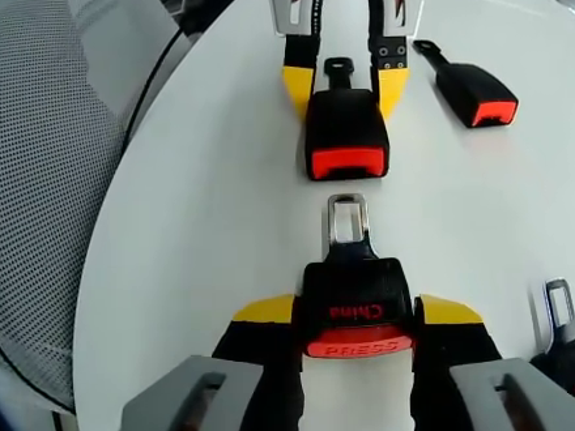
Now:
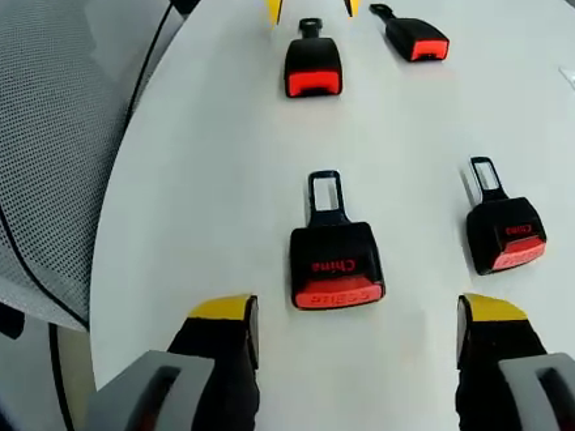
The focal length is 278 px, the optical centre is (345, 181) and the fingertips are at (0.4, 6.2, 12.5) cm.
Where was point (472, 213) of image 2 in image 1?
[539, 358]
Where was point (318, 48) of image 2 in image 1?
[353, 109]
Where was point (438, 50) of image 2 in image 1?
[504, 113]
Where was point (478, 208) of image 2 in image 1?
[548, 353]
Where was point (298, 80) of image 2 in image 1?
[328, 159]
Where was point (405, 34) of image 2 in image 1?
[465, 92]
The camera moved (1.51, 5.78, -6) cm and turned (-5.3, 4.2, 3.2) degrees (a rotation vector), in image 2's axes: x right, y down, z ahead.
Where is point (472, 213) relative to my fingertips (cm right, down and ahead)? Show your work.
Match in image 1: (539, 358)
Lens distortion: too large to triangulate
Estimated depth ≈ 17.2 cm
Right of the camera ≈ 8.5 cm
Down from the camera ≈ 2.1 cm
From the fingertips = (right, down, depth) - fingertips = (8.5, 2.1, 17.2) - (0.4, 6.2, 12.5) = (8.1, -4.1, 4.7) cm
If I closed now, would that point be between the fingertips? no
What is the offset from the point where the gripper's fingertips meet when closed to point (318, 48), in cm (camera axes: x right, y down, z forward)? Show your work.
Match in image 1: (353, 109)
Lens distortion: too large to triangulate
Estimated depth ≈ 23.6 cm
Right of the camera ≈ -2.5 cm
Down from the camera ≈ -12.3 cm
From the fingertips = (right, down, depth) - fingertips = (-2.5, -12.3, 23.6) - (0.4, 6.2, 12.5) = (-2.9, -18.5, 11.1) cm
If I closed now, would that point be between the fingertips? no
